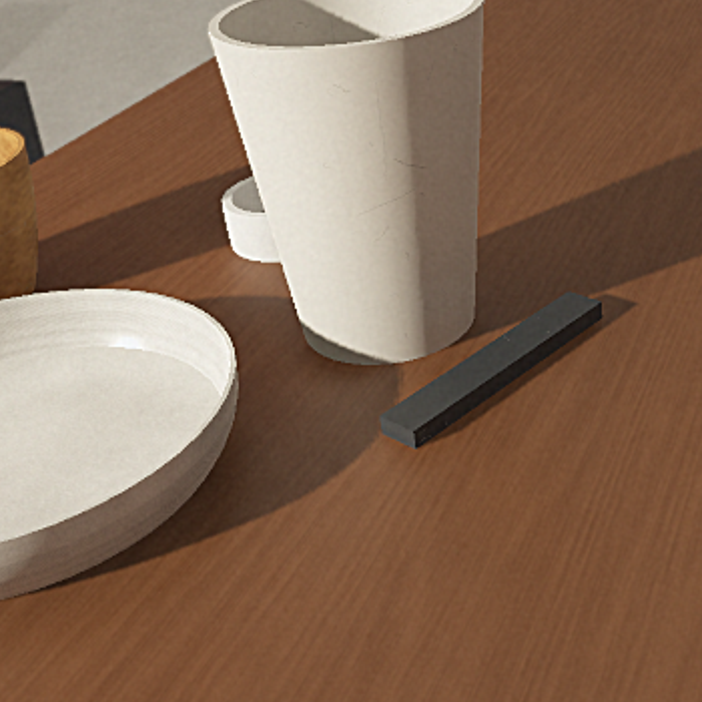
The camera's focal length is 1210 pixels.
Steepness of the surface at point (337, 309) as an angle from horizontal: 83 degrees
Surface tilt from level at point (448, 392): 1 degree
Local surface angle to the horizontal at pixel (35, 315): 81 degrees
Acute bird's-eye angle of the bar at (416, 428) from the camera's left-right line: 43 degrees
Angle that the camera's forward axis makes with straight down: 60 degrees
